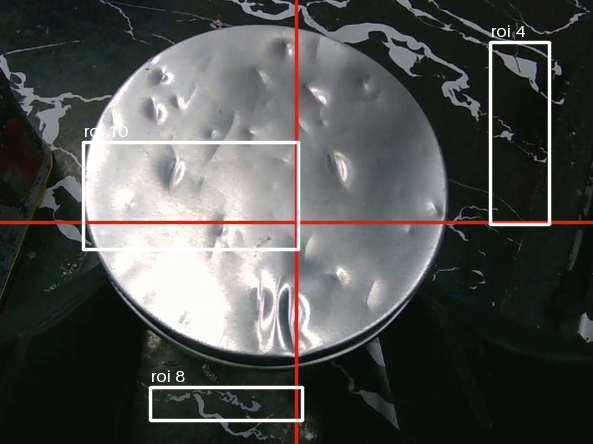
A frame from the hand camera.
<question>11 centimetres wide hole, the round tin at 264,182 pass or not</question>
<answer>Yes</answer>
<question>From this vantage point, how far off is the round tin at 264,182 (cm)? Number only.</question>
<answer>9.1</answer>
